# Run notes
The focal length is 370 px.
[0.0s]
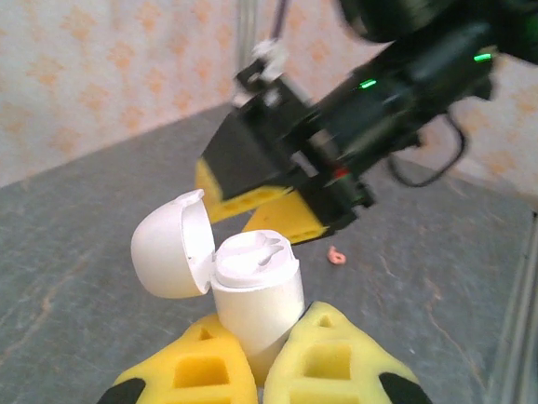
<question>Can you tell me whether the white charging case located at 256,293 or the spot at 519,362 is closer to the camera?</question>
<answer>The white charging case located at 256,293 is closer.</answer>
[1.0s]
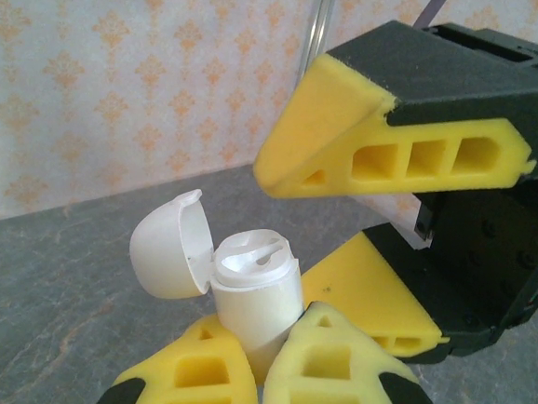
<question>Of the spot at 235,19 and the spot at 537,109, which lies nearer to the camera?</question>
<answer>Should be the spot at 537,109.</answer>
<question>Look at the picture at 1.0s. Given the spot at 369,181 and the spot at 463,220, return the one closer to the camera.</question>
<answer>Looks like the spot at 369,181.</answer>
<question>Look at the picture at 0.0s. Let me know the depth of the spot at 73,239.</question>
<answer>Roughly 19.5 inches from the viewpoint.</answer>
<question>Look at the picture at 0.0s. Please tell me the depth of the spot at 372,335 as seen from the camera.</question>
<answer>It's about 16.2 inches away.</answer>
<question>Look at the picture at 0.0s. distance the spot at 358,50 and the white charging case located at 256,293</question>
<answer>Straight line: 31.7 inches.</answer>
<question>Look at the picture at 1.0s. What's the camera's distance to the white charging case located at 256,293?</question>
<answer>3.0 inches.</answer>
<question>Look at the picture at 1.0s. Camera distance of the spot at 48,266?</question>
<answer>The depth is 19.2 inches.</answer>
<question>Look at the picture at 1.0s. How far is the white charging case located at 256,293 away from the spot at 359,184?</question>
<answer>That's roughly 1.5 inches.</answer>
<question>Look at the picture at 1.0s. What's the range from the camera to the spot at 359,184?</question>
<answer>3.5 inches or so.</answer>
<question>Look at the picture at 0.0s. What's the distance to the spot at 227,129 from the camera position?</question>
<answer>Looks like 8.6 inches.</answer>
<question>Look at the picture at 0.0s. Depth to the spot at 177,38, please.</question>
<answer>About 30.1 inches.</answer>
